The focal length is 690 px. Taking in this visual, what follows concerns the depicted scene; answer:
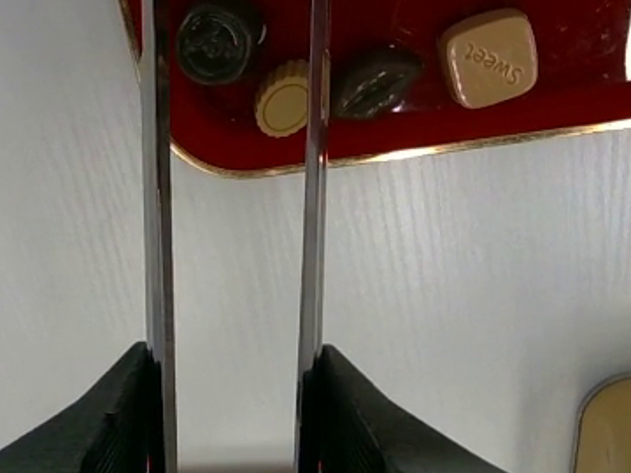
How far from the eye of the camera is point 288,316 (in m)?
0.264

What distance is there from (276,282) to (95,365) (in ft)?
0.286

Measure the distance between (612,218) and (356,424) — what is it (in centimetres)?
17.6

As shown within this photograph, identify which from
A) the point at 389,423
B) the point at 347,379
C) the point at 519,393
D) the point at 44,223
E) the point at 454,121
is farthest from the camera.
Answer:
the point at 519,393

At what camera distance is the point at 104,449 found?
3.38 inches

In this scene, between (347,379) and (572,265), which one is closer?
(347,379)

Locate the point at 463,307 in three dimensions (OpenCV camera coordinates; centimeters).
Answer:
(5.4, 2.7, 26.0)

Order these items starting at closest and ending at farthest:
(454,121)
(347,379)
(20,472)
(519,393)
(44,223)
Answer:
(20,472) < (347,379) < (454,121) < (44,223) < (519,393)

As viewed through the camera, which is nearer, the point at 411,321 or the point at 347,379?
the point at 347,379

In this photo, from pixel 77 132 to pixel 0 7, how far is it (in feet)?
0.151

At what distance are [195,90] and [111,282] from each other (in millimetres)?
86

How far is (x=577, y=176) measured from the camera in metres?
0.238

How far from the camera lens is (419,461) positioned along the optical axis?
0.277 ft

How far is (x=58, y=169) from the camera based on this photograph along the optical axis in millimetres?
242

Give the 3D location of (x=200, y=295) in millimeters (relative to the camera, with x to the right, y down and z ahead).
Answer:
(-44, 23, 261)

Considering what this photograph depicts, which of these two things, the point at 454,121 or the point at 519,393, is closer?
the point at 454,121

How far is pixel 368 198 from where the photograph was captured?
243mm

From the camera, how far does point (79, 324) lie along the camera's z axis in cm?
26.9

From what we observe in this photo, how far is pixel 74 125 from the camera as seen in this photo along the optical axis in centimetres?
23.5

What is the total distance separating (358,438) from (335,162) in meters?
0.133

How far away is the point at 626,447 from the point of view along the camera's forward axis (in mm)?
243

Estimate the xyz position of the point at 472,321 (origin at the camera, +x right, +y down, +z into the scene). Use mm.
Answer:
(58, 32, 262)

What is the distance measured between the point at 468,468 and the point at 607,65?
0.568ft
